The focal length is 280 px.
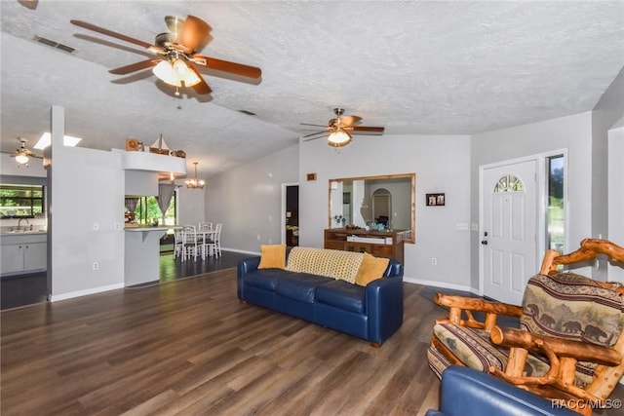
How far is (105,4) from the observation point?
2.22 m

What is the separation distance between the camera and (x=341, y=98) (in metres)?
3.53

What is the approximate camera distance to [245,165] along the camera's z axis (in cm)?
905

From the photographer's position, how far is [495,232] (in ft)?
14.1

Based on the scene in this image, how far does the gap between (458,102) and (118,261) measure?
18.9ft

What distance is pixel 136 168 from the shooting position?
194 inches

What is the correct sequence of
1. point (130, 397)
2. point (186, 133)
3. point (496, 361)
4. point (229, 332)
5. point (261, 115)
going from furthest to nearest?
point (186, 133), point (261, 115), point (229, 332), point (130, 397), point (496, 361)

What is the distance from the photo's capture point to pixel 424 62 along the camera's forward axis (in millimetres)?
2424

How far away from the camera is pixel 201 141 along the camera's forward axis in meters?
6.55

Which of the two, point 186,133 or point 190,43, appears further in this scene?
point 186,133

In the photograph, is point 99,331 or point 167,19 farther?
point 99,331

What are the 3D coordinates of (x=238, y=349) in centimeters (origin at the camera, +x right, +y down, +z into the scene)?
(-72, 139, 280)

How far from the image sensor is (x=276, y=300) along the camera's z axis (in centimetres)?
369

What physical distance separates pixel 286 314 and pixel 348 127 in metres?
2.66

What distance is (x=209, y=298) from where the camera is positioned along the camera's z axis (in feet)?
14.3

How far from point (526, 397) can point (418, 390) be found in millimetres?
1266

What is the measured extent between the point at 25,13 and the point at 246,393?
3751 mm

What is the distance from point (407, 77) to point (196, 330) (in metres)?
3.49

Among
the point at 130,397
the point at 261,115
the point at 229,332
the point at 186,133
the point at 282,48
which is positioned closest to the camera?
the point at 130,397

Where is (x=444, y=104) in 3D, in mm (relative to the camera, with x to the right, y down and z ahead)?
(1573, -1231, 3391)

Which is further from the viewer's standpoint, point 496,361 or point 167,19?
point 167,19

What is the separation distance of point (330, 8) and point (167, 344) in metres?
3.30

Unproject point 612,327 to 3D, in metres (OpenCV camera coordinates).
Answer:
(1.72, 0.69, 1.63)
